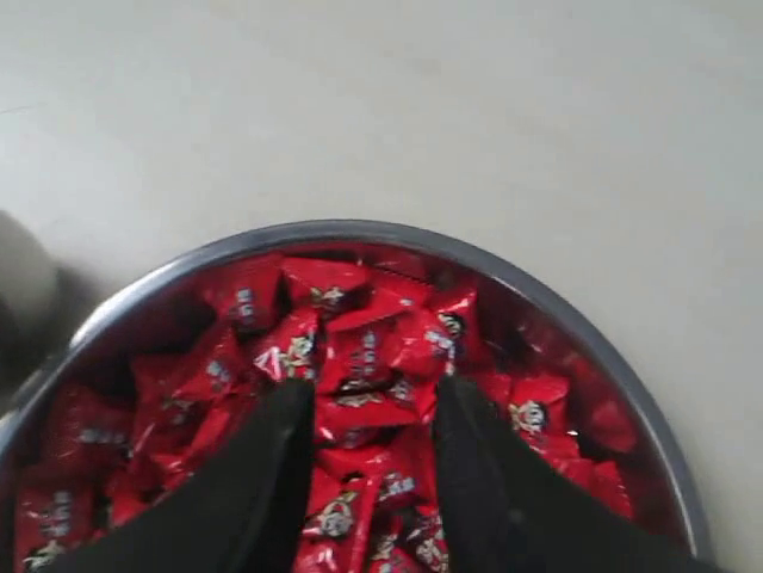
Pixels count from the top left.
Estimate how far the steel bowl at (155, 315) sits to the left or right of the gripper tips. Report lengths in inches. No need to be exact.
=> left by 3 inches
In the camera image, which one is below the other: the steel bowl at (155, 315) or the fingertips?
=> the fingertips
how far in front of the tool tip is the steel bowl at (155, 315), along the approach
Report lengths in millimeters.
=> 78 millimeters
